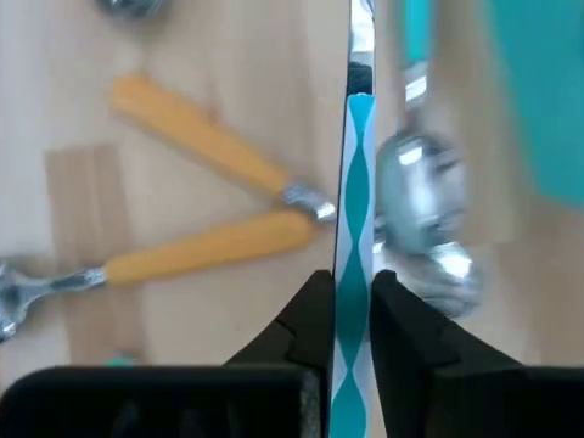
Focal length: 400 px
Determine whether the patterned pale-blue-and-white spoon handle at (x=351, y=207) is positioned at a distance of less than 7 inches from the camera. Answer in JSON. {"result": true}
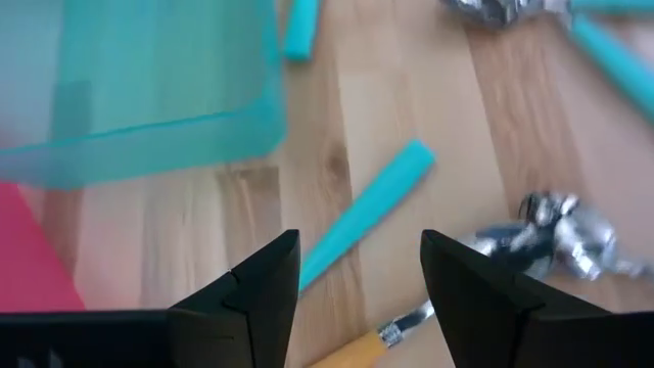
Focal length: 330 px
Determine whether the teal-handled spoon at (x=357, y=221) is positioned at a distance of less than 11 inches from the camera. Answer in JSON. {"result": true}
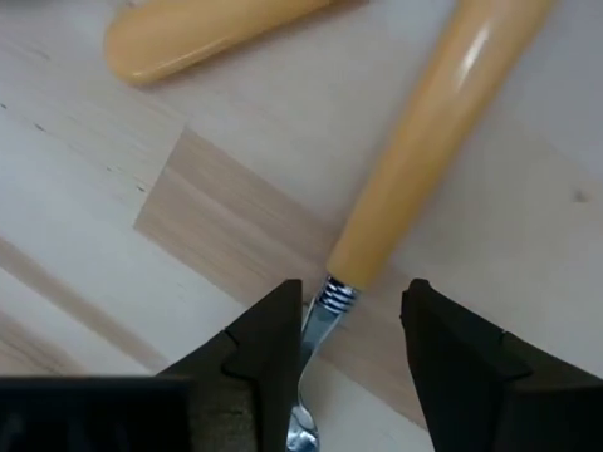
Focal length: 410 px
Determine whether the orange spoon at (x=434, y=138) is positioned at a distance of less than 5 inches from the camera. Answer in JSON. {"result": true}
